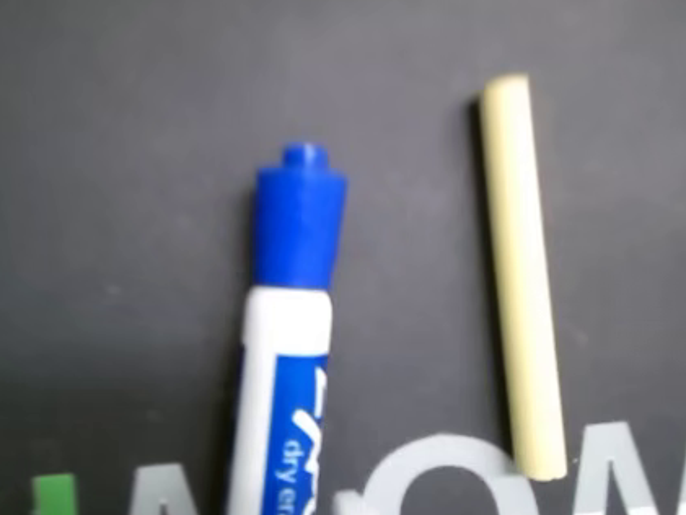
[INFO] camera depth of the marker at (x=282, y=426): 10.1 cm
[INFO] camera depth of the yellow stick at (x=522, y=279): 11.5 cm
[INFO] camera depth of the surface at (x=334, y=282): 12.0 cm
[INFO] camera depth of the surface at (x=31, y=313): 11.4 cm
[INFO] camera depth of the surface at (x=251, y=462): 10.2 cm
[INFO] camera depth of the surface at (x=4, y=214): 11.3 cm
